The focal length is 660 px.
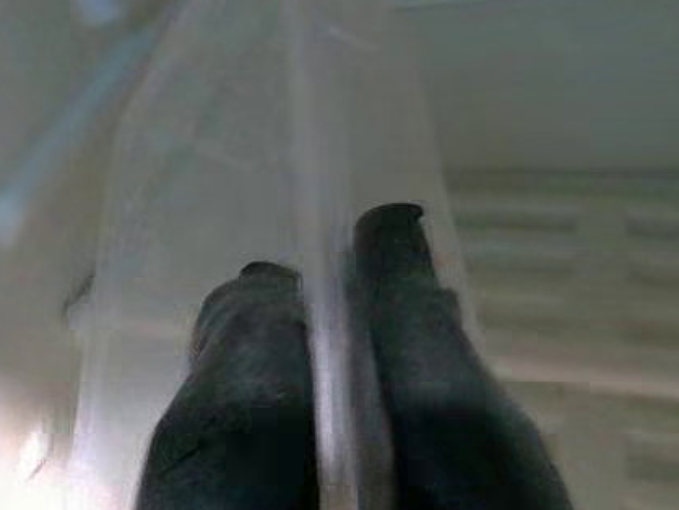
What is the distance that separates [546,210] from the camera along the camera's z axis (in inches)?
15.96

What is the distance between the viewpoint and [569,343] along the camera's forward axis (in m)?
0.352

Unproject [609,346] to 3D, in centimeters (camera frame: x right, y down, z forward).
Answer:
(13.5, 4.6, 34.7)

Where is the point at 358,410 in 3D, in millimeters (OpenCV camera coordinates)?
(2, 16, 67)

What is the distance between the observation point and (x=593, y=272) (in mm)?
375

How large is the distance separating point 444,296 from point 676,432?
0.943 ft

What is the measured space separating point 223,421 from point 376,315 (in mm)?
21

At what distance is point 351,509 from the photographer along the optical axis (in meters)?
0.068

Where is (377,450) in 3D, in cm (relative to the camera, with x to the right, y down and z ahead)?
(0.4, 1.9, 6.4)

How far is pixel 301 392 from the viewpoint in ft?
0.203

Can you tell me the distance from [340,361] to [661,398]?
301 millimetres

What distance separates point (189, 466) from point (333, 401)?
0.018 meters

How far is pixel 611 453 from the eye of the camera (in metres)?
0.316

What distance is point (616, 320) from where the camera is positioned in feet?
1.165

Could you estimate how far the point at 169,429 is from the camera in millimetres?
61

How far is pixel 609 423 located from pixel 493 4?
213mm

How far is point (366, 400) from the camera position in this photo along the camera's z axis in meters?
0.067
